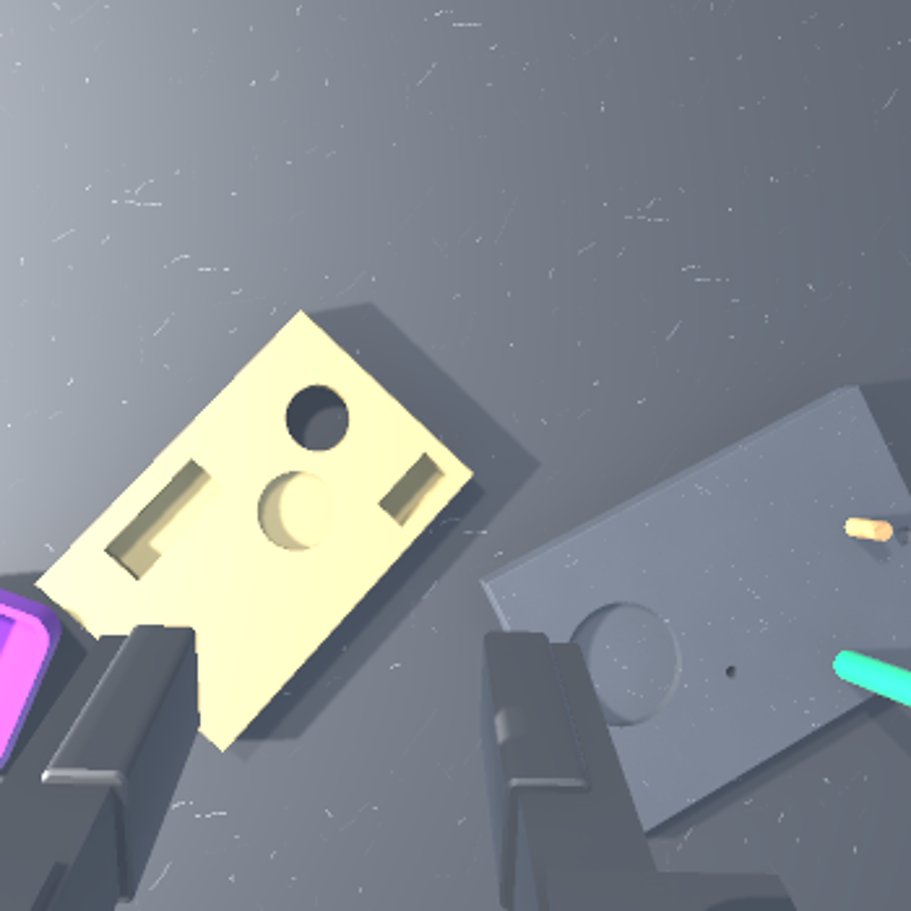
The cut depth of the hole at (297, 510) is 4 mm.
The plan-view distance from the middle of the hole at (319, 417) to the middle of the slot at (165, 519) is 70 mm.
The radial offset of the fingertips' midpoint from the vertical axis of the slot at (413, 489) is 49 mm.
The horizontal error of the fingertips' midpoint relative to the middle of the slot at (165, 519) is 50 mm.
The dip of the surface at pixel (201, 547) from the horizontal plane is 0 degrees.
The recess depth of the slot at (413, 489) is 13 mm.
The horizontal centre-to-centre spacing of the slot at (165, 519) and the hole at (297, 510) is 50 mm.
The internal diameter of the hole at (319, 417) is 26 mm.
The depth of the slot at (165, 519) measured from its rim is 9 mm.
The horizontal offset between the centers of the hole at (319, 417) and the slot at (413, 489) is 47 mm.
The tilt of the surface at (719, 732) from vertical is 90 degrees.
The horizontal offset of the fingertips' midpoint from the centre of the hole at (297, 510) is 10 mm.
